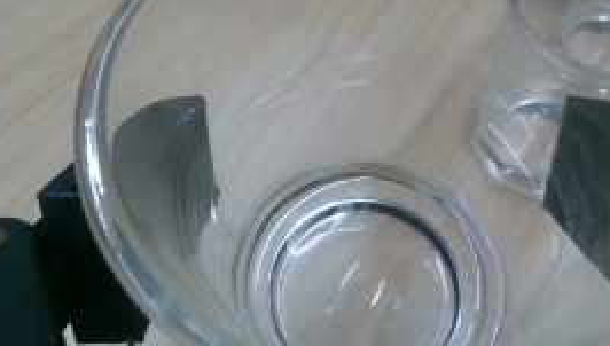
For this image, determine the depth of point [361, 342]. Measure in cm. A rough figure will do. Tell me briefly.
Close to 18cm.
For this image, determine the depth of point [28, 333]. Measure in cm. A rough figure will do. Tell me briefly.
Close to 6cm.
For this image, determine the depth of point [35, 42]. Measure in cm. A rough figure will do. Tell me briefly.
Close to 30cm.
For this image, determine the depth of point [51, 138]. Measure in cm. A rough figure will do. Tell me briefly.
Close to 26cm.
For this image, determine the depth of point [67, 131]. Measure in cm. A rough figure will do. Tell me briefly.
Close to 26cm.
For this image, determine the depth of point [342, 340]. Measure in cm. A rough figure will do. Tell me briefly.
Close to 18cm.
Determine whether point [347, 303] is located at a distance greater than 43cm from the camera. (Y/N)
N
